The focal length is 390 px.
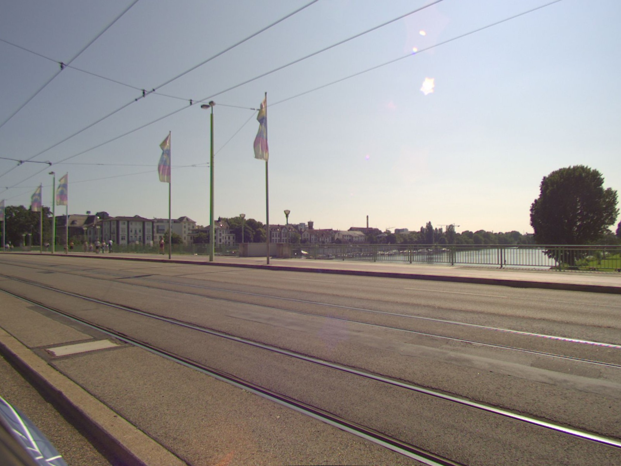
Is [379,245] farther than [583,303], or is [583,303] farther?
[379,245]

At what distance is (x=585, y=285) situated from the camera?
37.7 ft

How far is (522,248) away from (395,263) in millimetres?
6907

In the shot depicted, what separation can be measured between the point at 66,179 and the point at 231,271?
130 feet

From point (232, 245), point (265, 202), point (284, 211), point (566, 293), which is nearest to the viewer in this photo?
point (566, 293)

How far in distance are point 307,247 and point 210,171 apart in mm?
8428

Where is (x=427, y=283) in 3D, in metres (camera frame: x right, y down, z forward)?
(4.22, 1.78, 13.76)

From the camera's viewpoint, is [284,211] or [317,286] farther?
[284,211]

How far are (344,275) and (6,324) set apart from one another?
42.6 ft

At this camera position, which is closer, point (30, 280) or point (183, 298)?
point (183, 298)

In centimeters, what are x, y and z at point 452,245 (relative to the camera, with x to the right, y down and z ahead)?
(735, 63, 1973)

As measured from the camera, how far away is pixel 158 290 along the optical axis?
464 inches

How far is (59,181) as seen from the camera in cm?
4914

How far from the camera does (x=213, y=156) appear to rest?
27165 millimetres

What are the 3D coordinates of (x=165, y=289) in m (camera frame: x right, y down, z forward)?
(-4.27, 1.63, 11.70)

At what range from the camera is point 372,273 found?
55.6 feet

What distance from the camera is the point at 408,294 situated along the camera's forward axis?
10796mm

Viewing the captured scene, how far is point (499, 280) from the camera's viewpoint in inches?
522

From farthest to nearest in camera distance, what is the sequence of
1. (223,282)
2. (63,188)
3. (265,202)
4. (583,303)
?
(63,188) > (265,202) > (223,282) > (583,303)

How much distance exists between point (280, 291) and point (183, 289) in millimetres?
3044

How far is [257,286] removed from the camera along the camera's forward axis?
43.2 ft

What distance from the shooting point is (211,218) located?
88.4 feet

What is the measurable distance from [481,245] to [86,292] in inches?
652
